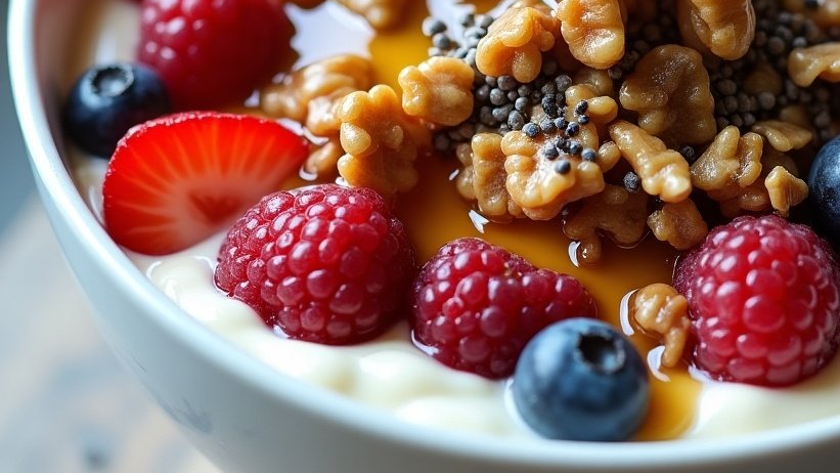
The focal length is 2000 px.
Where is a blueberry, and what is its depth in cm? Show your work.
Pixel: (581, 382)
Edges: (517, 366), (648, 400)
Span in the image = √((648 − 517)² + (400 − 366)²) = 135 px
Actual span ≈ 1.5 cm
Depth = focal length × actual span / span in the image = 2000 × 1.5 / 135 = 22.2 cm
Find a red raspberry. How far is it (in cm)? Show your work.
Pixel: (319, 262)
Edges: (219, 252), (413, 273)
Span in the image = √((413 − 219)² + (273 − 252)²) = 195 px
Actual span ≈ 2.2 cm
Depth = focal length × actual span / span in the image = 2000 × 2.2 / 195 = 22.6 cm
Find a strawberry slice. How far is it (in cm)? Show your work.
Pixel: (191, 176)
Edges: (101, 212), (299, 135)
Span in the image = √((299 − 101)² + (212 − 135)²) = 212 px
Actual span ≈ 2.5 cm
Depth = focal length × actual span / span in the image = 2000 × 2.5 / 212 = 23.6 cm
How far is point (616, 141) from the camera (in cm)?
23.6
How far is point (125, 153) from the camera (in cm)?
23.9
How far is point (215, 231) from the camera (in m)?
0.242
